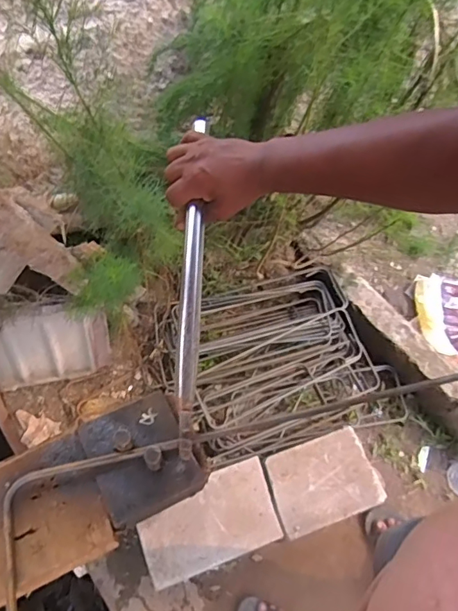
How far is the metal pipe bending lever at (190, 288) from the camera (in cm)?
50.8
